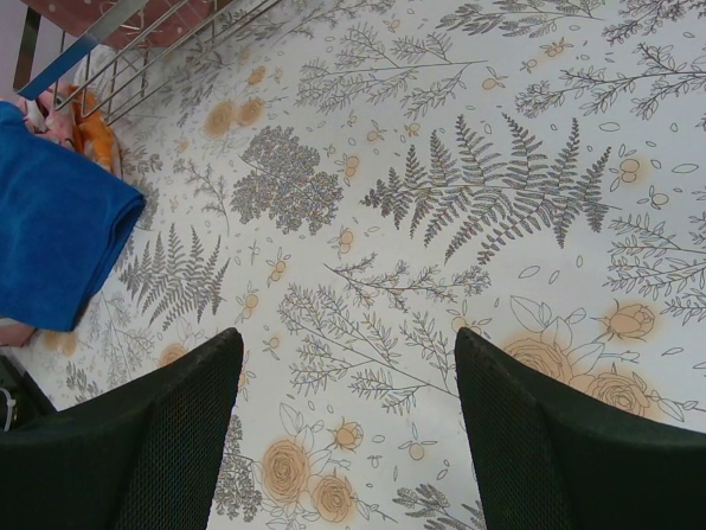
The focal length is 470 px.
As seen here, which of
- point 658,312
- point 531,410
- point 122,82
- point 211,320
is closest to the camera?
point 531,410

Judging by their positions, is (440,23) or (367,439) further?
(440,23)

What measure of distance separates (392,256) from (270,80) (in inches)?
8.95

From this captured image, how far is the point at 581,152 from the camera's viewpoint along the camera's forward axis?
0.864 ft

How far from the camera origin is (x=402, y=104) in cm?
34.1

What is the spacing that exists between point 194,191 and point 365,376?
259 mm

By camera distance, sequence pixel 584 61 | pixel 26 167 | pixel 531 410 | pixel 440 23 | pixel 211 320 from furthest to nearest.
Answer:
pixel 26 167 > pixel 211 320 > pixel 440 23 > pixel 584 61 > pixel 531 410

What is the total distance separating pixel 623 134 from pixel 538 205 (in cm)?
5.7

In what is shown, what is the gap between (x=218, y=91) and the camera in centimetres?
46.9

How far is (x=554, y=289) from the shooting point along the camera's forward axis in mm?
250

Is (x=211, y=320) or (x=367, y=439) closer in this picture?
(x=367, y=439)

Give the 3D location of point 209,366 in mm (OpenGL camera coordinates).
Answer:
(-36, -25, -115)

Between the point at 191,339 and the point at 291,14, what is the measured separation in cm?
31.2

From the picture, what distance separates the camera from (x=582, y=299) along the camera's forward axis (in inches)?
9.51

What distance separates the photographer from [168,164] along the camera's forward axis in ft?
1.573

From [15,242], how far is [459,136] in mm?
448

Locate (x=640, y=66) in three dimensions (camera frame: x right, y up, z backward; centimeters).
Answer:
(16.0, 11.0, -26.0)

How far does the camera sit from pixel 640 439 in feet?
0.205

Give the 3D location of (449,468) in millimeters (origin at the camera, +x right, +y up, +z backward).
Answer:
(53, -112, -252)

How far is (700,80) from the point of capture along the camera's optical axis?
0.242 meters

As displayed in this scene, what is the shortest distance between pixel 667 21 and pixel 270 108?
0.964 ft

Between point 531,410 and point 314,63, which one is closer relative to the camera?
point 531,410

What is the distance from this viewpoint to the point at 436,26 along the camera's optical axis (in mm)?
345
